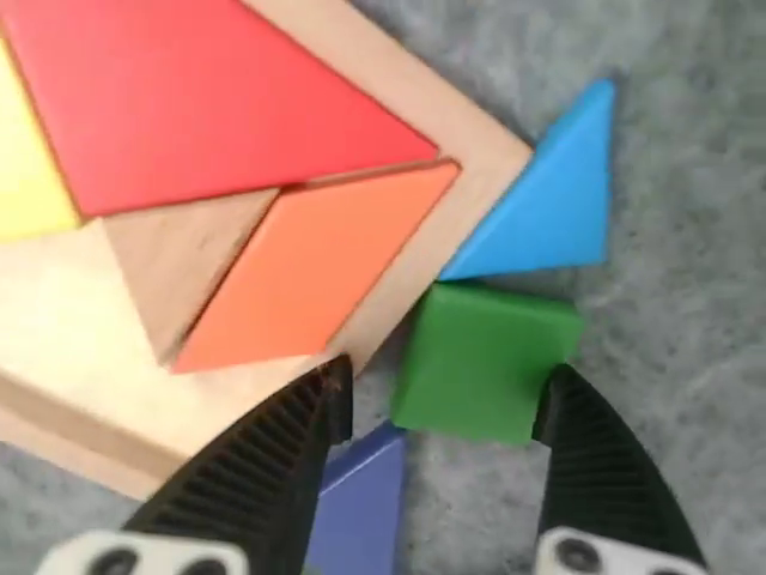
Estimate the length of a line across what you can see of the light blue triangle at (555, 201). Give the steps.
True span ≈ 2.2 cm
Endpoints: (520, 175), (606, 239)
Apparent span = √((606 − 520)² + (239 − 175)²) = 107 px
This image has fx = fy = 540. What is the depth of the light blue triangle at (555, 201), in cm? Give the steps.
Depth = focal length × true span / apparent span = 540 × 2.2 / 107 = 11.1 cm
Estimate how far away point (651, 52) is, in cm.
10.3
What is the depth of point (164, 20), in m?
0.090
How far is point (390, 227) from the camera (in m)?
0.107
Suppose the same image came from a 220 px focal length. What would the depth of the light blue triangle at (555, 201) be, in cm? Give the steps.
Depth = focal length × true span / apparent span = 220 × 2.2 / 107 = 4.5 cm
